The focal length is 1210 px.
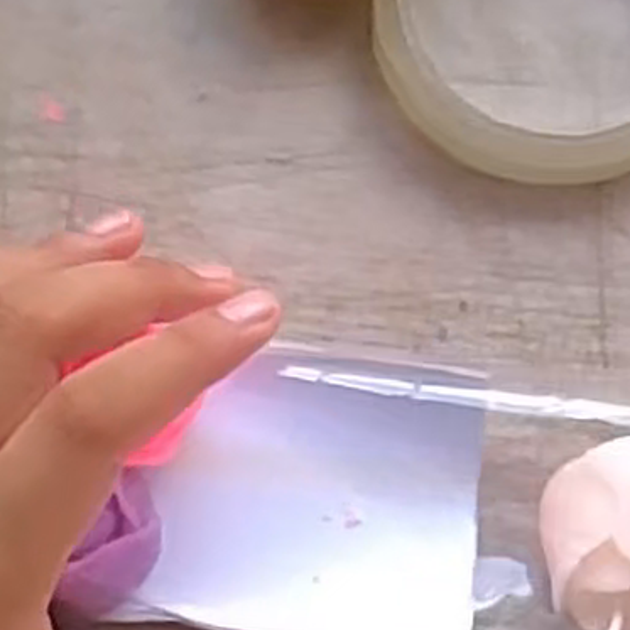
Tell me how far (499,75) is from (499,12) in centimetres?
1.8

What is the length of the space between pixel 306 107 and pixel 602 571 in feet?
0.444

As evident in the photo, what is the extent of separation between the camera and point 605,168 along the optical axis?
302mm

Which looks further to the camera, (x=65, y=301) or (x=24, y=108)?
(x=24, y=108)

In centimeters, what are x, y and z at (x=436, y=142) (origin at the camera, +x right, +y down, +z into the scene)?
(3.1, -4.4, 30.5)

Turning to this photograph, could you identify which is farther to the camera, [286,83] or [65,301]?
[286,83]

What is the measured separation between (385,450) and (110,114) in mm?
110

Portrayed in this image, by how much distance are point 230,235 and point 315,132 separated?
35 mm

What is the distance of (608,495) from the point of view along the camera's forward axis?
253 millimetres

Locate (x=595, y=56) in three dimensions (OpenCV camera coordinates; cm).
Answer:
(7.3, -6.7, 31.4)

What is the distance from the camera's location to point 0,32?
0.312 metres

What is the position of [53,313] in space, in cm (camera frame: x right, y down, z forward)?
(-5.1, 0.0, 23.3)

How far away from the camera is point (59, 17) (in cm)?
31.3

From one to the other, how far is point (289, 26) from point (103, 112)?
0.175 ft

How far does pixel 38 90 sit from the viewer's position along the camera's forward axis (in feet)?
1.013

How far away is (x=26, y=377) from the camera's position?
23.0 cm

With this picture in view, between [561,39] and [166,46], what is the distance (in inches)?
4.06

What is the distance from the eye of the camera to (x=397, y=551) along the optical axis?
283 millimetres

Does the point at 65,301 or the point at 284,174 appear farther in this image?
the point at 284,174

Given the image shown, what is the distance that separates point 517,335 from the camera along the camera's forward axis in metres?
0.296

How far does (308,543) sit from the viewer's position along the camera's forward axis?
28.5 cm
